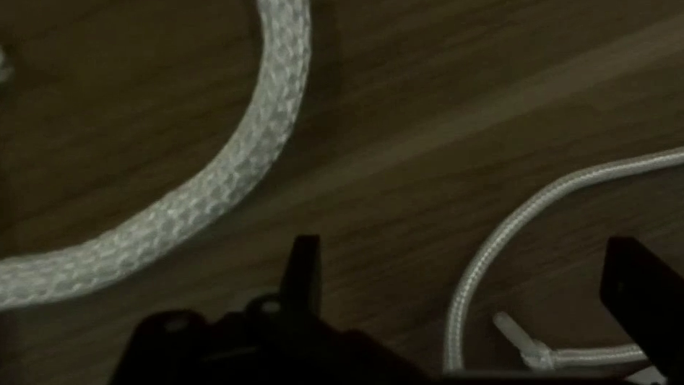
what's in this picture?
A dim close-up of a thick white braided rope and a thinner white cord on a brown wood-grain surface, with dark gripper parts at the bottom and right.
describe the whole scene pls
A thick white braided rope curves through the upper left, and a thinner white cord loops around on the right, with a knot near its end. Both lie on a brown wood-grain surface in dim light. Black gripper parts stick into view along the bottom and right edge.
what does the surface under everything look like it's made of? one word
Wood
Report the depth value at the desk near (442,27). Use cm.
approximately 16.7 centimeters
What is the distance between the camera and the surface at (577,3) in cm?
approximately 17.0 centimeters
